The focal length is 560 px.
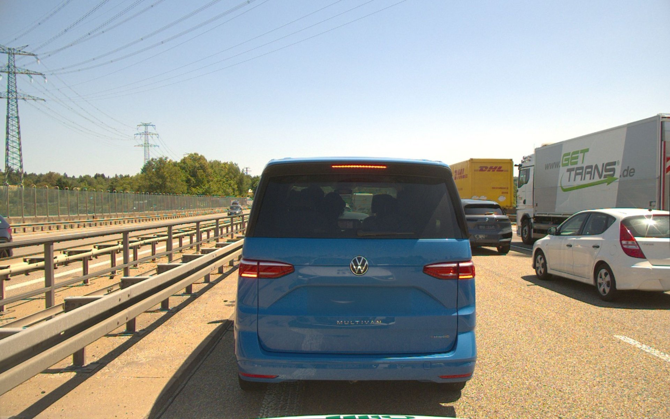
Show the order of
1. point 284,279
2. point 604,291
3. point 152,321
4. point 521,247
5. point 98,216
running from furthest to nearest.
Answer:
point 98,216
point 521,247
point 604,291
point 152,321
point 284,279

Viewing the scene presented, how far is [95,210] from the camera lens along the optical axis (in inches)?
2288

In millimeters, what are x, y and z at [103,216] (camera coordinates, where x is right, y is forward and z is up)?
(-25202, 59831, -1069)

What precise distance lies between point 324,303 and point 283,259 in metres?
0.43

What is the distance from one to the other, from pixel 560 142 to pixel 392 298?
57.4 feet

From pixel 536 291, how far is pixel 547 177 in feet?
37.8

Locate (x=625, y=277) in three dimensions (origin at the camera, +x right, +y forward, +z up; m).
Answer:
(4.51, 8.91, -1.07)

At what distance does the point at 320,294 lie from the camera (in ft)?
13.3

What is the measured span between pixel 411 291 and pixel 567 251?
773 centimetres

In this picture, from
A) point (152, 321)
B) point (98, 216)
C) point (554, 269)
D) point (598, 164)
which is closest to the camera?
point (152, 321)

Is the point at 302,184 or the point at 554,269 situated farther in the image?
the point at 554,269

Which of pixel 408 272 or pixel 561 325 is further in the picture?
pixel 561 325

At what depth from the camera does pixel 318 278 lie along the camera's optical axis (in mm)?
4000

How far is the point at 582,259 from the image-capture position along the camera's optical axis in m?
10.2

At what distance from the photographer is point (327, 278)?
3984mm

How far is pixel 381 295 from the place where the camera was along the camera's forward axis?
406 centimetres

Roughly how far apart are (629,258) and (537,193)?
12.9 metres

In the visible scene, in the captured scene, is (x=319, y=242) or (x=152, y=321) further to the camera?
(x=152, y=321)

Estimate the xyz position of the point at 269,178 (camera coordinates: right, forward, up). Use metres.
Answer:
(-0.52, 4.15, 0.19)

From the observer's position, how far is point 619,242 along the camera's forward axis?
9.13 meters

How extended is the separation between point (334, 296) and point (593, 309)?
235 inches

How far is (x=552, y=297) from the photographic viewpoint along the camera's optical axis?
9.54 metres

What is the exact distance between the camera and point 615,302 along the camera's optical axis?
29.9 ft
